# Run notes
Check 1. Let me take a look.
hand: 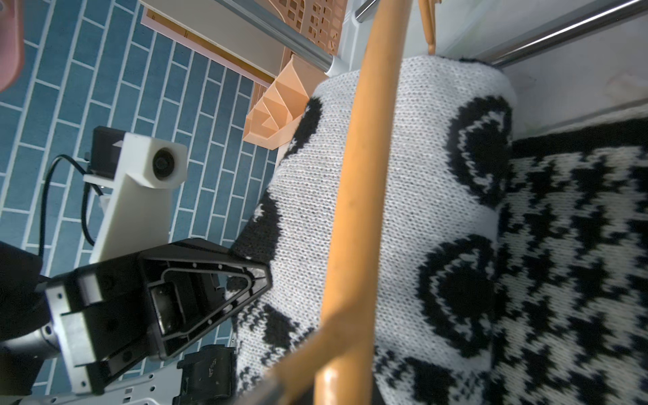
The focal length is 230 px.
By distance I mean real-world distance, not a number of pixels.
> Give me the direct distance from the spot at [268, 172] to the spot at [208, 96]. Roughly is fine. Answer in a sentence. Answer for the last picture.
distance from the spot at [268, 172] to the spot at [208, 96] is roughly 246 mm
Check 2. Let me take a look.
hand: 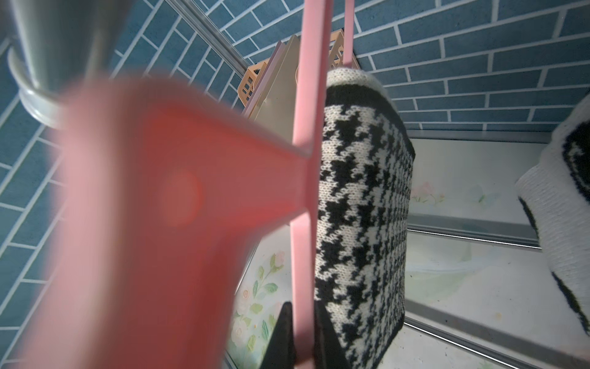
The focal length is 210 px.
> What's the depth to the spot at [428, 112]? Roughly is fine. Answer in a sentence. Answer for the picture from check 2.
The photo places the spot at [428, 112] at a depth of 477 mm.
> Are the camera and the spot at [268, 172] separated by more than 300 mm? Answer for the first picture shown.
yes
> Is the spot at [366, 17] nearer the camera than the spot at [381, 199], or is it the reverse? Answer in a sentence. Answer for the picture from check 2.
Comparing the spot at [366, 17] with the spot at [381, 199], the nearer to the camera is the spot at [381, 199].
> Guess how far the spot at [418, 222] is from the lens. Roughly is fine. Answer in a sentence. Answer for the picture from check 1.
The camera is separated from the spot at [418, 222] by 127 mm.
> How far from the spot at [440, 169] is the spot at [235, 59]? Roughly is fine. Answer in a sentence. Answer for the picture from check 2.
The straight-line distance between the spot at [235, 59] and the spot at [440, 169] is 596 mm.
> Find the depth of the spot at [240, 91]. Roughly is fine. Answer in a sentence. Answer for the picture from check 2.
The spot at [240, 91] is at a depth of 619 mm.
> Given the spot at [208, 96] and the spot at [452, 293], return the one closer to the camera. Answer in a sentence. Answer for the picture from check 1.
The nearer to the camera, of the spot at [208, 96] and the spot at [452, 293], is the spot at [452, 293].
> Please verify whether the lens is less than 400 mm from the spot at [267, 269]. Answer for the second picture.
no
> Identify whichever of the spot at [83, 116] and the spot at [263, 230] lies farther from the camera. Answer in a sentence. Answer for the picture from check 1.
Depth comparison of the spot at [83, 116] and the spot at [263, 230]: the farther is the spot at [83, 116].
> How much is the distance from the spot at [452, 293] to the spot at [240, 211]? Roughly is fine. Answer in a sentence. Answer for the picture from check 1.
The 3D distance between the spot at [452, 293] and the spot at [240, 211] comes to 652 mm.
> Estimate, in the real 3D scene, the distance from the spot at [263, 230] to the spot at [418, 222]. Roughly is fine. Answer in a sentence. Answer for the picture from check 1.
From the spot at [263, 230] to the spot at [418, 222] it is 100 mm.
